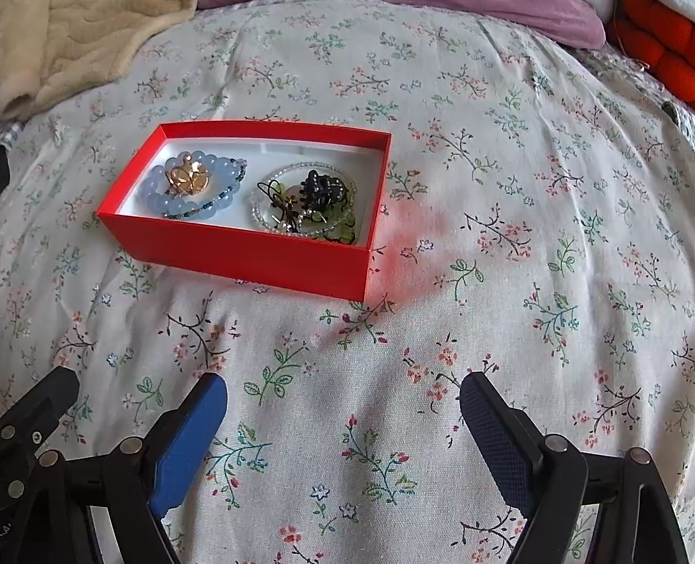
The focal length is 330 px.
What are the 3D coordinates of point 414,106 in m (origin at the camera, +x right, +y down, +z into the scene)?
(0.064, -0.169, 0.280)

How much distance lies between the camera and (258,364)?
0.597ft

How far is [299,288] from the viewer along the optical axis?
0.644ft

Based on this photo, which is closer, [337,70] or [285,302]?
[285,302]

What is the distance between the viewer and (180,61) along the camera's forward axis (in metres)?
0.314

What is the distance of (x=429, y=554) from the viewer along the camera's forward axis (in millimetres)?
124

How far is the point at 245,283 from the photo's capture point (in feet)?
0.670

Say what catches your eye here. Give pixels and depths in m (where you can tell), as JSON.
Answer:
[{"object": "bed", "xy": [542, 225], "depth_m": 0.218}, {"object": "orange knobbed cushion", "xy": [682, 54]}]

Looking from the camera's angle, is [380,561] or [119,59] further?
[119,59]

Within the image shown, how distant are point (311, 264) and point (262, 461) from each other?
0.366ft

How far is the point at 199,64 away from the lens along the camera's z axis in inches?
12.22

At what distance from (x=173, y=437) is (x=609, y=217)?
33.2 centimetres

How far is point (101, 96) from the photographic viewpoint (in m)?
0.322

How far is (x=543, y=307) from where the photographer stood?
7.48 inches

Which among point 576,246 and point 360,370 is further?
point 576,246

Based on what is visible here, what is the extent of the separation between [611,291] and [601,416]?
0.096 m

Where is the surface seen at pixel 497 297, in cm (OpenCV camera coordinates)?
(9.3, 1.0, 19.1)

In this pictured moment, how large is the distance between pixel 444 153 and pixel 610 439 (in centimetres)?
25.1
